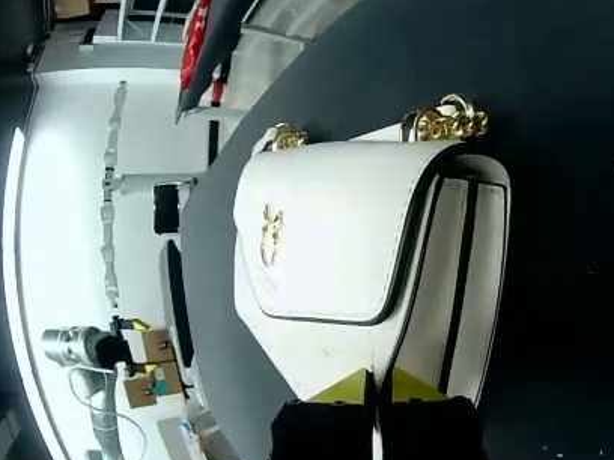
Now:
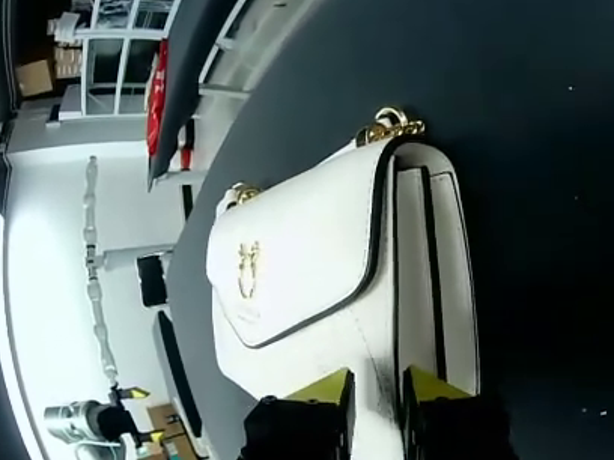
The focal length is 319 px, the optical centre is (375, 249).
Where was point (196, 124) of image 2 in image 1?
[233, 59]
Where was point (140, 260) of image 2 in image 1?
[158, 187]
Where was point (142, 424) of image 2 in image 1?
[137, 354]
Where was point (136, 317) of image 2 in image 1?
[145, 242]
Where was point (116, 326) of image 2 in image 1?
[124, 249]
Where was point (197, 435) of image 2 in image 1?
[187, 365]
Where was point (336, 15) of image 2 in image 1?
[389, 5]
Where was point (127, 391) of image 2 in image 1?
[128, 322]
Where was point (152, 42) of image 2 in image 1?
out of view
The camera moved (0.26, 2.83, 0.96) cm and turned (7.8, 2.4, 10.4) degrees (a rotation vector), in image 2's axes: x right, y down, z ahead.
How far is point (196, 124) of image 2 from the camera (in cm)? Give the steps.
Same point in image 1: (233, 59)
Lens distortion: too large to triangulate
Depth ≈ 314.5 cm
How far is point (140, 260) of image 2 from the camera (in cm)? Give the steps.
Same point in image 1: (158, 187)
Lens distortion: too large to triangulate
Depth ≈ 156.3 cm
